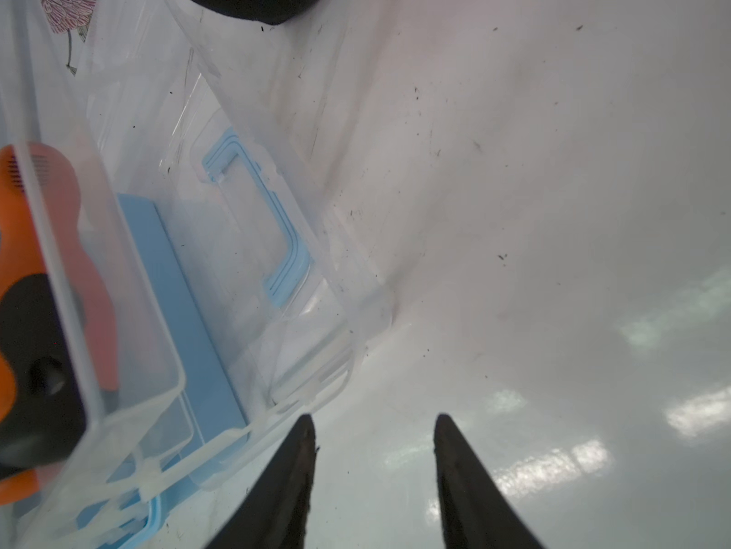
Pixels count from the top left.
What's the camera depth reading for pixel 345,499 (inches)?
7.9

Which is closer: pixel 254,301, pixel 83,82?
pixel 254,301

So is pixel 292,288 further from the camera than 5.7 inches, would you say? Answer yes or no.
Yes

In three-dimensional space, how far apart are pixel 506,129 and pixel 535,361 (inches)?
3.8

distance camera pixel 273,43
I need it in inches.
8.2

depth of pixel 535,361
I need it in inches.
5.3

